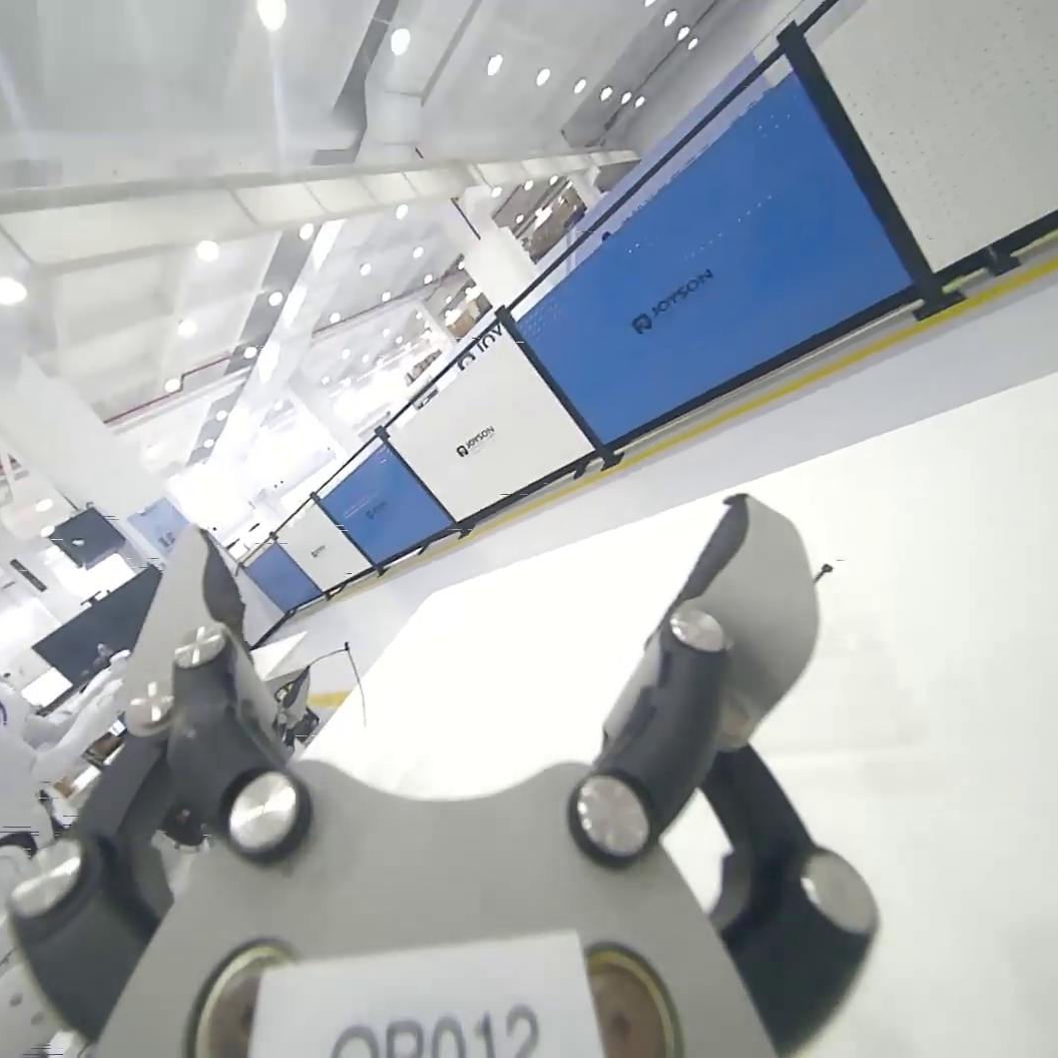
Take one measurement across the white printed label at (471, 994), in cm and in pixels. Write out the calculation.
Real size: about 3.4 cm
Edges: (256, 994), (590, 994)
Size in the image = 590 - 256 = 334 px
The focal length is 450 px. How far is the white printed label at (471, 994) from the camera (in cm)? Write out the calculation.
Distance from the camera = focal length * real size / size in the image = 450 * 3.4 / 334 = 4.6 cm
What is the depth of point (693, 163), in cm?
166.6
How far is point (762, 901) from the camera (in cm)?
6.2
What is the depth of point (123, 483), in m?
3.37
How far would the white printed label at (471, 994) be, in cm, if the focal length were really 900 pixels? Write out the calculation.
Distance from the camera = focal length * real size / size in the image = 900 * 3.4 / 334 = 9.2 cm
